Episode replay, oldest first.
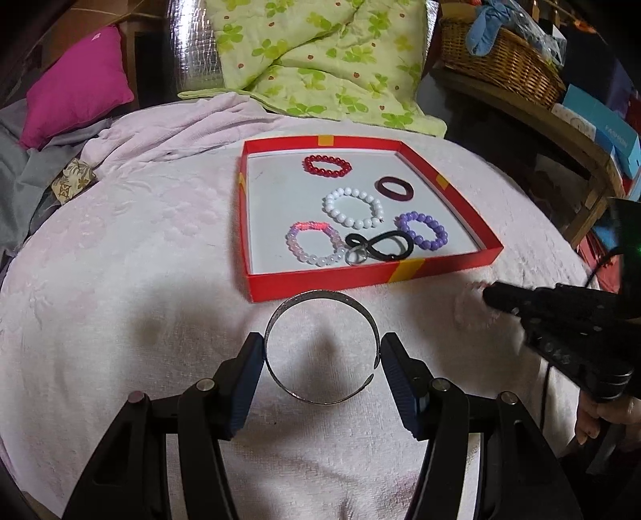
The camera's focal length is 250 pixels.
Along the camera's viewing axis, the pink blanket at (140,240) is 21.0 cm out.
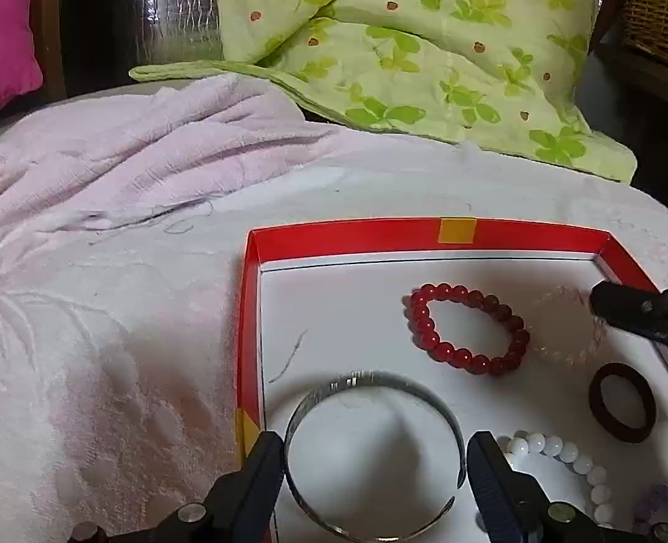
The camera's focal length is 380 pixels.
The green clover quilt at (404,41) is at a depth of 55.2 cm.
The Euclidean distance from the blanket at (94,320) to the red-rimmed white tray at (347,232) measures 16.3 cm.
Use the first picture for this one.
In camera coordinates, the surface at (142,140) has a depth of 34.8 cm.
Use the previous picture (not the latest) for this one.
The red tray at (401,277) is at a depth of 20.0 cm.
